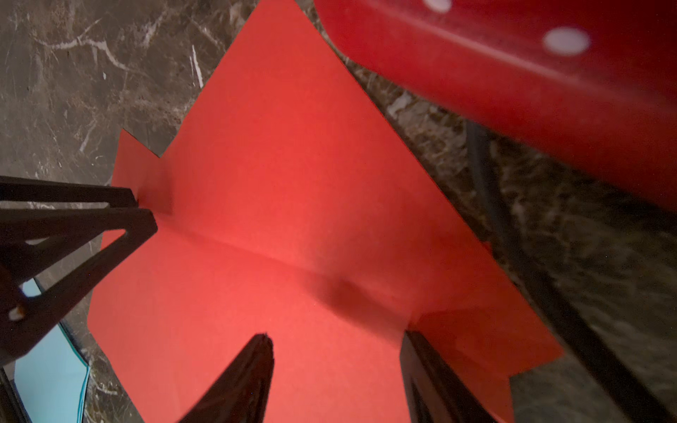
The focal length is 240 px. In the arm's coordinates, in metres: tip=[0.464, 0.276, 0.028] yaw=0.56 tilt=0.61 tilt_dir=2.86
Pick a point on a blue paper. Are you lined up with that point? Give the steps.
Blue paper: at (57, 366)
Spot straight below the gripper: (350, 329)
Offset right in the picture ≈ -0.356 m
Offset up in the picture ≈ -0.120 m
Picture right, in the arm's axes = (cos(yaw), sin(yaw)) = (cos(0.56), sin(0.56)) = (0.847, 0.531)
Picture up, in the arm's axes = (-sin(yaw), cos(yaw)) = (-0.531, 0.847)
Move = offset right * picture right + offset up * picture up = -0.356 * (0.847, 0.531) + (-0.120) * (-0.531, 0.847) = (-0.238, -0.291) m
Target = tip + move = (0.464, 0.276) + (-0.238, -0.291) = (0.226, -0.015) m
Length of the move = sqrt((-0.238)^2 + (-0.291)^2) = 0.376 m
Lined up (within 0.02 m)? 0.376 >= 0.02, so no
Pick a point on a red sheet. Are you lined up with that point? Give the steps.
Red sheet: at (313, 244)
Spot straight below the gripper: (350, 329)
Offset right in the picture ≈ -0.020 m
Offset up in the picture ≈ 0.035 m
Picture right, in the arm's axes = (cos(yaw), sin(yaw)) = (cos(0.56), sin(0.56)) = (0.847, 0.531)
Picture up, in the arm's axes = (-sin(yaw), cos(yaw)) = (-0.531, 0.847)
Move = offset right * picture right + offset up * picture up = -0.020 * (0.847, 0.531) + 0.035 * (-0.531, 0.847) = (-0.036, 0.019) m
Target = tip + move = (0.464, 0.276) + (-0.036, 0.019) = (0.428, 0.295) m
Length of the move = sqrt((-0.036)^2 + 0.019^2) = 0.041 m
Lined up (within 0.02 m)? 0.041 >= 0.02, so no
